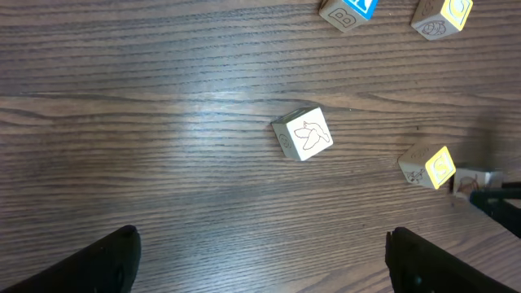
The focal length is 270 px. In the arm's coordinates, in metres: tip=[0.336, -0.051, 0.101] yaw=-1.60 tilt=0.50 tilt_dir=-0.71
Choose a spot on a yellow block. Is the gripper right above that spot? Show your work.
Yellow block: pixel (440, 167)
Spot straight below the gripper: (212, 180)
Gap right in the image ≈ 0.198 m
Gap up in the image ≈ 0.007 m
Image right, in the arm's axes = (cos(yaw), sin(yaw)) = (cos(-1.60), sin(-1.60)) = (-0.029, -1.000)
Image up, in the arm's axes = (-sin(yaw), cos(yaw)) = (1.000, -0.029)
Move = gap right * image right + gap up * image up = 0.198 * (-0.029, -1.000) + 0.007 * (1.000, -0.029) = (0.001, -0.198) m
Goal = tip + move = (0.336, -0.051) + (0.001, -0.198) = (0.337, -0.249) m
Distance to move = sqrt(0.001^2 + (-0.198)^2) = 0.198 m
Lined up (within 0.02 m)? 0.198 >= 0.02, so no
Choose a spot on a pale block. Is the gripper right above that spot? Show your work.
Pale block: pixel (301, 129)
Spot straight below the gripper: (212, 180)
Gap right in the image ≈ 0.058 m
Gap up in the image ≈ 0.040 m
Image right, in the arm's axes = (cos(yaw), sin(yaw)) = (cos(-1.60), sin(-1.60)) = (-0.029, -1.000)
Image up, in the arm's axes = (-sin(yaw), cos(yaw)) = (1.000, -0.029)
Move = gap right * image right + gap up * image up = 0.058 * (-0.029, -1.000) + 0.040 * (1.000, -0.029) = (0.038, -0.059) m
Goal = tip + move = (0.336, -0.051) + (0.038, -0.059) = (0.374, -0.110) m
Distance to move = sqrt(0.038^2 + (-0.059)^2) = 0.070 m
Lined up (within 0.02 m)? 0.070 >= 0.02, so no
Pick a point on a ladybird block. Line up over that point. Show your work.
Ladybird block: pixel (346, 13)
Spot straight below the gripper: (212, 180)
Gap right in the image ≈ 0.098 m
Gap up in the image ≈ 0.128 m
Image right, in the arm's axes = (cos(yaw), sin(yaw)) = (cos(-1.60), sin(-1.60)) = (-0.029, -1.000)
Image up, in the arm's axes = (-sin(yaw), cos(yaw)) = (1.000, -0.029)
Move = gap right * image right + gap up * image up = 0.098 * (-0.029, -1.000) + 0.128 * (1.000, -0.029) = (0.125, -0.102) m
Goal = tip + move = (0.336, -0.051) + (0.125, -0.102) = (0.461, -0.153) m
Distance to move = sqrt(0.125^2 + (-0.102)^2) = 0.161 m
Lined up before the move (within 0.02 m)? 0.161 >= 0.02, so no
